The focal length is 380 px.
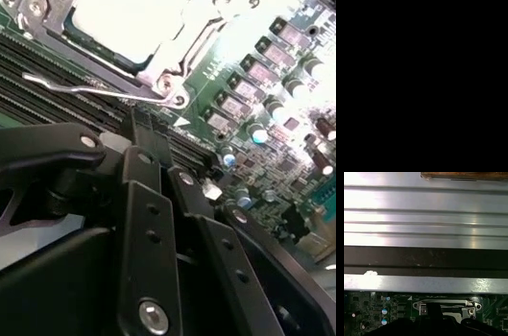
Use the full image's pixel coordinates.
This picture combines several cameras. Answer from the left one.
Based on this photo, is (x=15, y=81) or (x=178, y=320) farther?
(x=15, y=81)

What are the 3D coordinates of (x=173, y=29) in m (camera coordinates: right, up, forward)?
(0.002, 0.062, 0.170)

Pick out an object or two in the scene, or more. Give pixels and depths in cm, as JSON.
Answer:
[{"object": "CPU socket", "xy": [177, 44], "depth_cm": 17.4}]

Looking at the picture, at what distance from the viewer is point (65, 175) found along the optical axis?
0.103 meters

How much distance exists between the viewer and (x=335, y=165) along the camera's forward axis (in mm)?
227

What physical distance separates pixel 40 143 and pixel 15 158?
11mm

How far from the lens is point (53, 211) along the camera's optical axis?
0.345 feet

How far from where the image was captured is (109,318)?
0.208ft

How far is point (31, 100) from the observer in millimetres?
186

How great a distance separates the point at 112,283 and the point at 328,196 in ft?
0.632

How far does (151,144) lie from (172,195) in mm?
27

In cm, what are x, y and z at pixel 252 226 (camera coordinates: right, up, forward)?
(2.6, -1.8, 12.2)

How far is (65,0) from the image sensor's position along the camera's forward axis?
0.515 ft

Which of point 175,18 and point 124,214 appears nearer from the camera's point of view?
point 124,214

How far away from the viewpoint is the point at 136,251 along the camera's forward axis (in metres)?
0.076

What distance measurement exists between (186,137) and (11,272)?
153mm

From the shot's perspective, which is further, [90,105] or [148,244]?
[90,105]

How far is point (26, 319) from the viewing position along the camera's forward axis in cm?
5.9
